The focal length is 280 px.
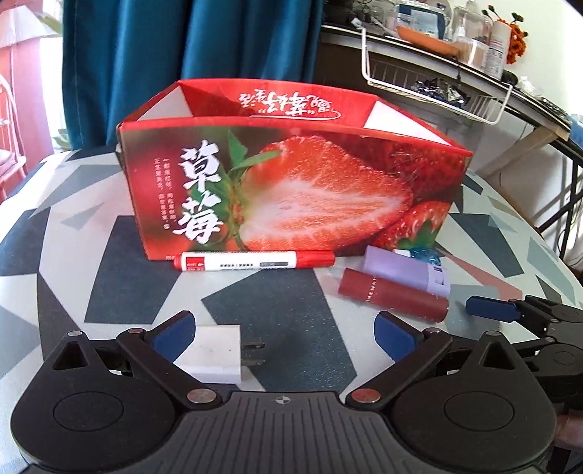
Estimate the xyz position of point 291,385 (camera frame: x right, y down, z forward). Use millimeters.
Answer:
(0, 98, 165)

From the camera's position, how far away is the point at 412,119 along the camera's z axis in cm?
30.2

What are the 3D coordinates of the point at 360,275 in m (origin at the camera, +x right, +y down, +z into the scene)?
(0.057, 0.031, 0.224)

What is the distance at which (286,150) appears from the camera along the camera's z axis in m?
0.190

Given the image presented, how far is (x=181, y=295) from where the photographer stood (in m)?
0.210

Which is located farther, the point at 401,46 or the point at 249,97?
the point at 401,46

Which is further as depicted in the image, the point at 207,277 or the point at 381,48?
the point at 381,48

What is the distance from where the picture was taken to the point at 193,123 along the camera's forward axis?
165 millimetres

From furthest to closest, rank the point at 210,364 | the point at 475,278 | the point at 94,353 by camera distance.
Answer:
the point at 475,278, the point at 210,364, the point at 94,353

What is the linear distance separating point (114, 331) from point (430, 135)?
14.13 inches

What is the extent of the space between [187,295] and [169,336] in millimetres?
114

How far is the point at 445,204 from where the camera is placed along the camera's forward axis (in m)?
0.249

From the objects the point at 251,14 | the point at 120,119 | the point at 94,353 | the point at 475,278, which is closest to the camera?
the point at 94,353

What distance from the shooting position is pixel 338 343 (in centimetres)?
19.5

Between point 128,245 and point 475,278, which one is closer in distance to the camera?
point 128,245

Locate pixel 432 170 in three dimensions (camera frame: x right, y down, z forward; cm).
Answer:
(12.5, -5.9, 22.0)

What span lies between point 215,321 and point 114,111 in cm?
44.6

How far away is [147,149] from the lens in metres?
0.168

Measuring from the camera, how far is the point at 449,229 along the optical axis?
0.341 metres

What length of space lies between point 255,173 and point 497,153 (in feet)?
4.068

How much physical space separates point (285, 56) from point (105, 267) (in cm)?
46.4

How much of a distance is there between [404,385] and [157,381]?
6.6 cm

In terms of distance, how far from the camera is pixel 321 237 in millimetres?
247
